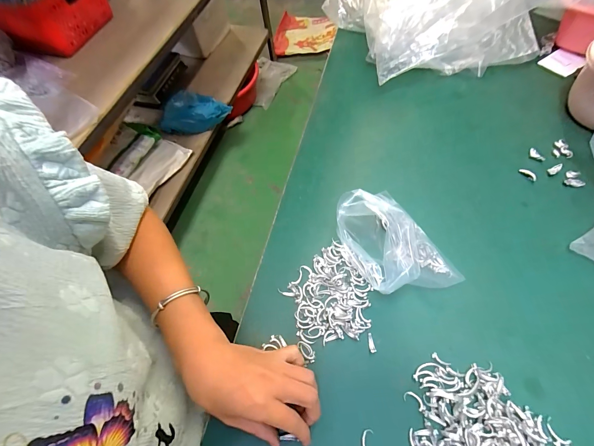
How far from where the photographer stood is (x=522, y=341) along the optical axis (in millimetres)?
304

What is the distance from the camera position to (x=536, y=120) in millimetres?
440

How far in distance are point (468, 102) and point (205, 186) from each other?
3.630 feet

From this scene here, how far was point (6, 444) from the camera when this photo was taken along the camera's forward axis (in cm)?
13.0

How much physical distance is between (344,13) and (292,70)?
1.13m

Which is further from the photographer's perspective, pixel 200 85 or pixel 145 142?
pixel 200 85

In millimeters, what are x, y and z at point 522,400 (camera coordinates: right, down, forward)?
(220, 172, 277)

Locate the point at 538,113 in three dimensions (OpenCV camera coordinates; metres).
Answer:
(0.379, -0.172, 0.446)

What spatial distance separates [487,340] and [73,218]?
0.41 meters

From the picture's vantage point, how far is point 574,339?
0.995ft

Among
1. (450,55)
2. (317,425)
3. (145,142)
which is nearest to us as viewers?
(317,425)

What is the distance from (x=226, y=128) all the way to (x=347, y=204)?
1.34 m

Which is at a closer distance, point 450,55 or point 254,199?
point 450,55

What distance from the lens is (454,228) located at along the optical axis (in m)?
0.37

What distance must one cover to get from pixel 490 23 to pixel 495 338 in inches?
17.63

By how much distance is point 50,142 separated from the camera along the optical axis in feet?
0.63

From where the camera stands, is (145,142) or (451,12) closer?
(451,12)

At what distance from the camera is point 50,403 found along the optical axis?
0.14 m

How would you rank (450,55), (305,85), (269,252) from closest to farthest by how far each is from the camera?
(269,252) → (450,55) → (305,85)

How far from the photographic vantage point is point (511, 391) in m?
0.28

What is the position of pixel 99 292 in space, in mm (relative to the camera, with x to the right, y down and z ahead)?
(-136, 48, 196)

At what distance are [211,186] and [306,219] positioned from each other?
1.03m

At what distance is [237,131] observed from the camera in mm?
1482
